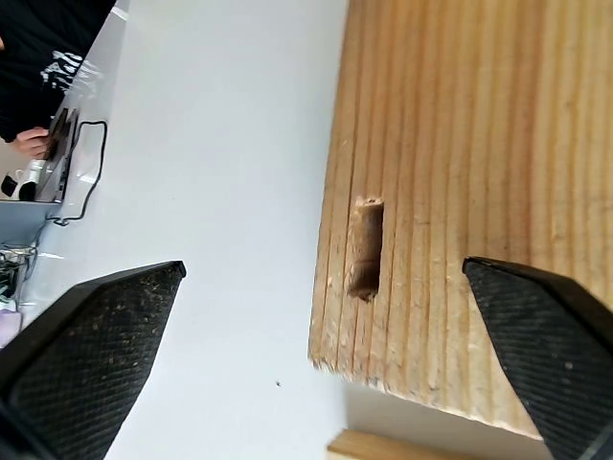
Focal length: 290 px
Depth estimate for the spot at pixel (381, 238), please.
About 0.121 m
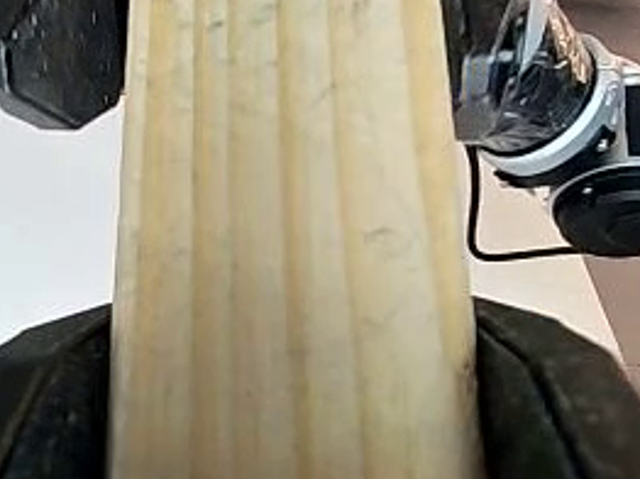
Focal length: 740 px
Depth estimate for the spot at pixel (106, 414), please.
About 0.078 m
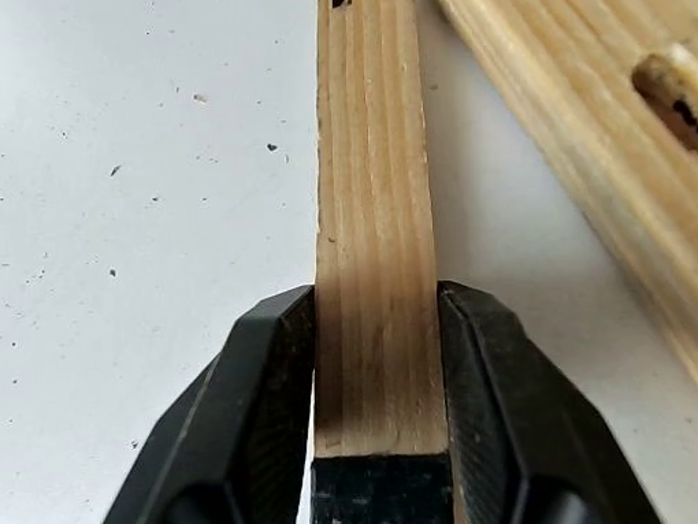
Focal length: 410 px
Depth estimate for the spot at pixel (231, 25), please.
About 0.141 m
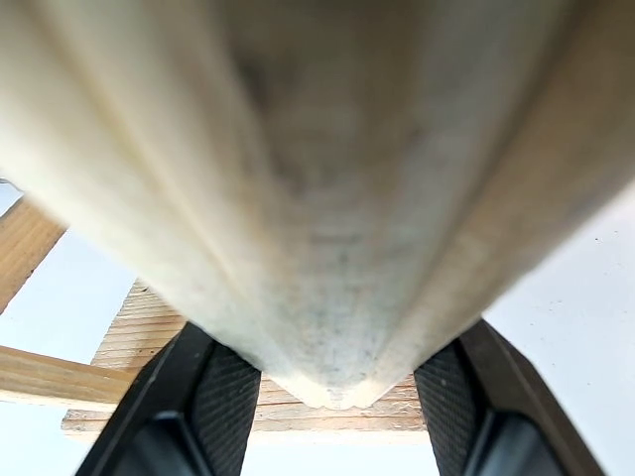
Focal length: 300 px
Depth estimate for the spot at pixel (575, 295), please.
About 0.218 m
